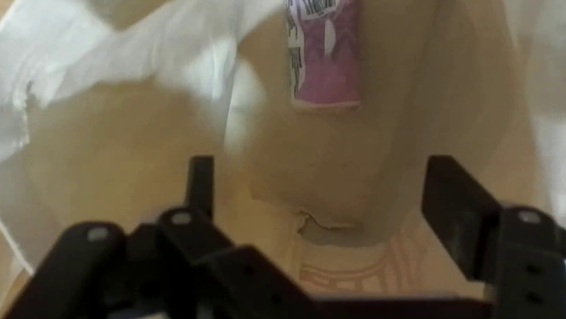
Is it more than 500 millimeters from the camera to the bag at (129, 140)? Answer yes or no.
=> No
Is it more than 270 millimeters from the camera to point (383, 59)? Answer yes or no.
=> Yes
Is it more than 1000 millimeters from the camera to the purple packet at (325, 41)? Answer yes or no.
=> No
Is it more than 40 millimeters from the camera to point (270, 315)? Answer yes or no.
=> Yes
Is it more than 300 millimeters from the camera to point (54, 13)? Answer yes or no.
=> No
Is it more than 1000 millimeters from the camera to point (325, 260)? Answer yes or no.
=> No
